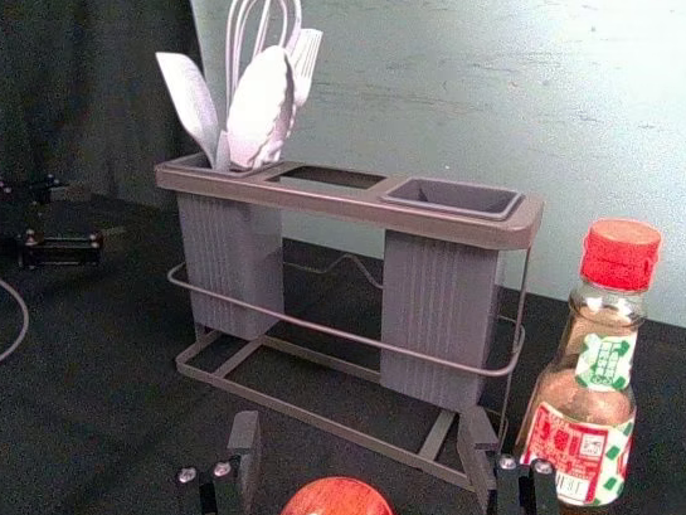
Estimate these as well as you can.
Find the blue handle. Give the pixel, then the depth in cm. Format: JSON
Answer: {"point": null, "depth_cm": null}
The dark curtain is how far from the camera? Report lengths in cm. Format: JSON
Answer: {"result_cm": 74.8}
